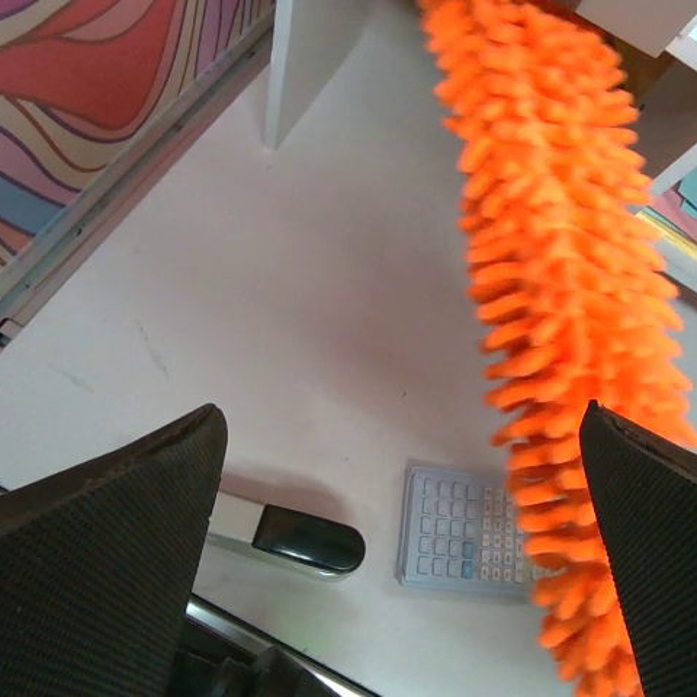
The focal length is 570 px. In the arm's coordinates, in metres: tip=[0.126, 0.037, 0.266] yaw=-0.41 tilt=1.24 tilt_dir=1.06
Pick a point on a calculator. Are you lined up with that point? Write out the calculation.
Calculator: pixel (461, 543)
Where the gripper would land if lowered straight down: (289, 502)
Offset right in the image ≈ 0.118 m
Offset up in the image ≈ -0.025 m
Image right, in the arm's axes = (cos(yaw), sin(yaw)) = (cos(-0.41), sin(-0.41)) = (0.917, -0.399)
Image up, in the arm's axes = (-sin(yaw), cos(yaw)) = (0.399, 0.917)
Move = offset right × image right + offset up × image up = 0.118 × (0.917, -0.399) + (-0.025) × (0.399, 0.917) = (0.098, -0.070) m
New position = tip + move = (0.126, 0.037) + (0.098, -0.070) = (0.224, -0.033) m
Distance to move = √(0.098² + (-0.070)²) = 0.120 m
Lined up (within 0.02 m)? 0.120 ≥ 0.02, so no
